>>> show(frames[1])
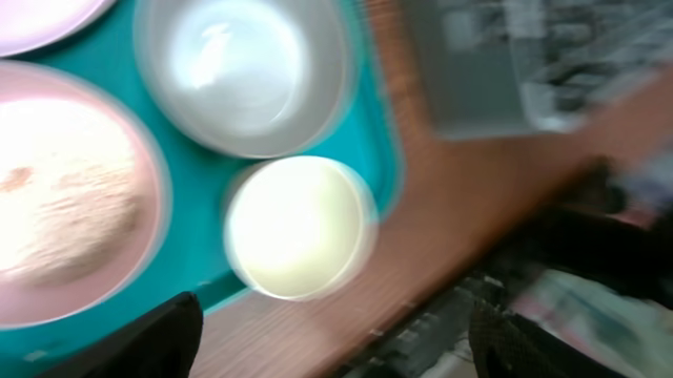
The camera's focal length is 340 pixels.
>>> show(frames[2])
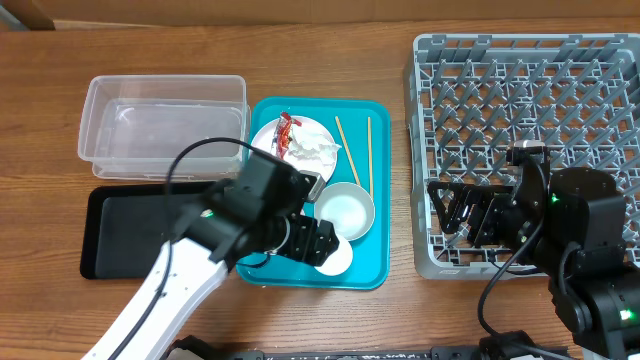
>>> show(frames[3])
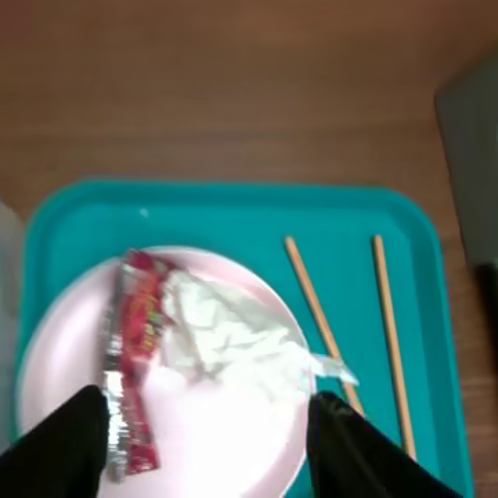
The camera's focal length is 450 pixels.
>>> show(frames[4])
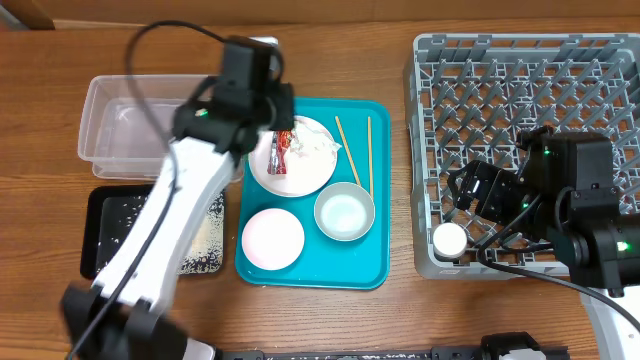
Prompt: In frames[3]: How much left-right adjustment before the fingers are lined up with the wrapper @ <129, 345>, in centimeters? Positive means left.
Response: +4.8

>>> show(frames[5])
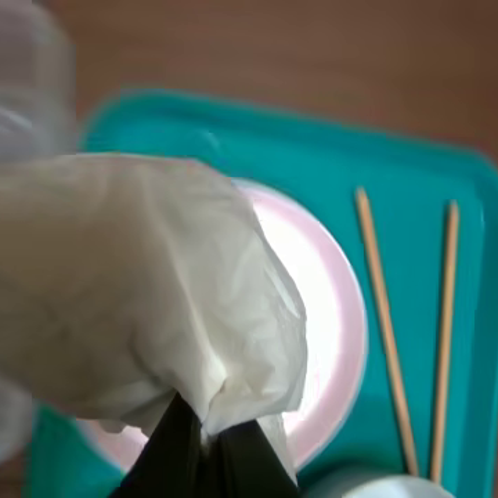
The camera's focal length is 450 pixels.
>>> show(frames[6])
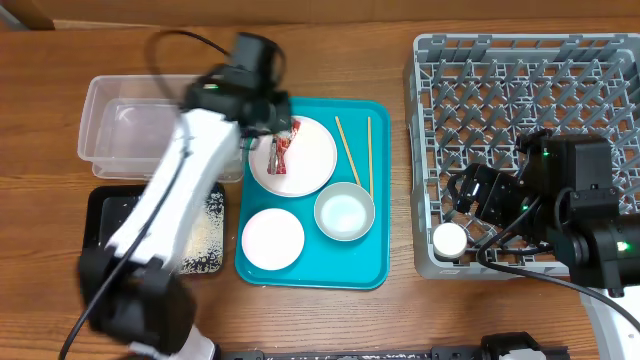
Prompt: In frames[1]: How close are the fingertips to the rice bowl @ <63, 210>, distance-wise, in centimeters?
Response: 17.8

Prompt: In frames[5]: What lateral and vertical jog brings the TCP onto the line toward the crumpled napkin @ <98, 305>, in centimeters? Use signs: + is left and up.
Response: +2.4, +1.8

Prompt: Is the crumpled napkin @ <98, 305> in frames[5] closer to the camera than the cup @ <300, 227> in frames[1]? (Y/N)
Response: Y

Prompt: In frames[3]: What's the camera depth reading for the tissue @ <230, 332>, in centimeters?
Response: 30.5

